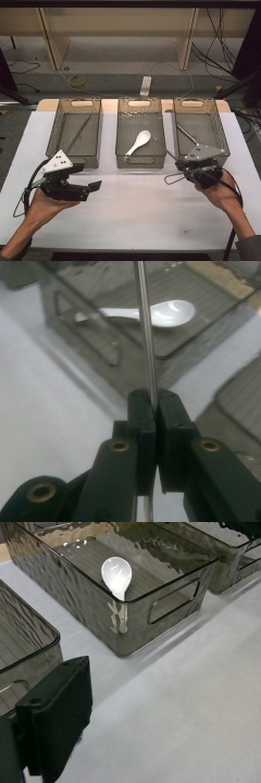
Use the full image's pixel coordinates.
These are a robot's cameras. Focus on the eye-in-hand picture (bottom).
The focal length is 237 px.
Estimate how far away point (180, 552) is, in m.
0.314
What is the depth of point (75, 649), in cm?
25.7
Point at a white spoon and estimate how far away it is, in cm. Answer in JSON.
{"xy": [115, 574], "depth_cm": 33.0}
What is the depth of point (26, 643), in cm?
24.7
